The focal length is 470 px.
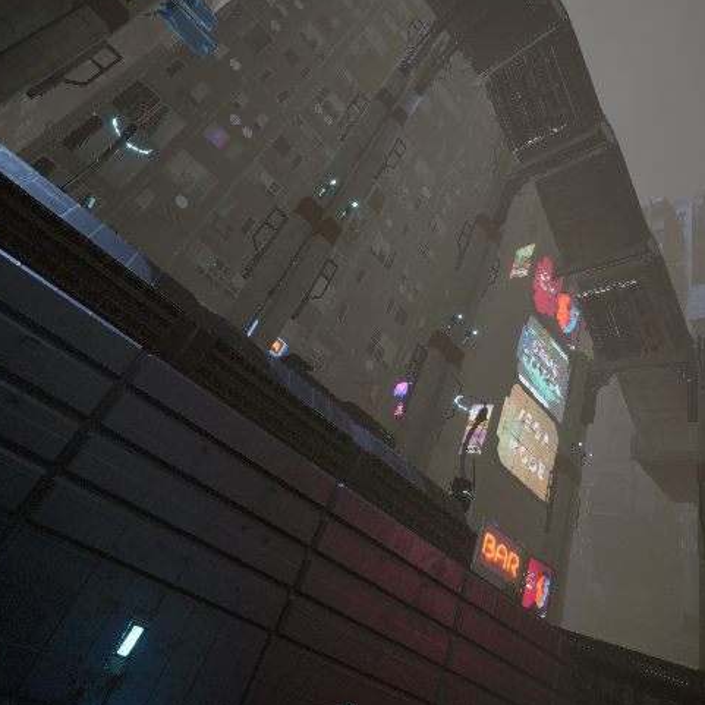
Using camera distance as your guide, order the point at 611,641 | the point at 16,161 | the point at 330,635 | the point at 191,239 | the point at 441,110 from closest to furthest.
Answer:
the point at 16,161 < the point at 330,635 < the point at 191,239 < the point at 441,110 < the point at 611,641

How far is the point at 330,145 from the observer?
1208 inches

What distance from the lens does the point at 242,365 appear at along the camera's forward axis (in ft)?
39.9

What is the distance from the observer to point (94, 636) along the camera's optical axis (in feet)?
30.2

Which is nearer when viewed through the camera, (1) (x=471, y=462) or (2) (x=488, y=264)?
(2) (x=488, y=264)

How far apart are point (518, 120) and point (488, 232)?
21.0ft

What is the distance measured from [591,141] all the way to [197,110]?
21.9 metres

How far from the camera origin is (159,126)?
21.1 metres

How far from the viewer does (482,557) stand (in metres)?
31.9

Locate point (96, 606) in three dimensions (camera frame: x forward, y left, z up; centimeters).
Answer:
(925, 476, -466)

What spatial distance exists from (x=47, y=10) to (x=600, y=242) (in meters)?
28.5

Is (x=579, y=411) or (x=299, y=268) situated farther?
(x=579, y=411)

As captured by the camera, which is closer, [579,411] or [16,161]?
[16,161]

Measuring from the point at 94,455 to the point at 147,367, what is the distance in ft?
6.34

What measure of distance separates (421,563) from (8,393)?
1138 cm

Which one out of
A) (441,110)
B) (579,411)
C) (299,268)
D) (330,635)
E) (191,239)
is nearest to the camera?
(330,635)

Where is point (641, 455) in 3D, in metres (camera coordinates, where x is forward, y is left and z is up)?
(33.05, -20.13, -6.99)

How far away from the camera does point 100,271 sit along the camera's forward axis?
403 inches

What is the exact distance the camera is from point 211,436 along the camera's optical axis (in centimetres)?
1082

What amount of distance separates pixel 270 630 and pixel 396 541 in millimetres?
4183

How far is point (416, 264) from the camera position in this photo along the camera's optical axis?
109 feet

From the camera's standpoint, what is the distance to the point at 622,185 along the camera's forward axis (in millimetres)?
25946

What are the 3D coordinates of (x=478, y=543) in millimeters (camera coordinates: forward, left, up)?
(31813, -8316, -12321)
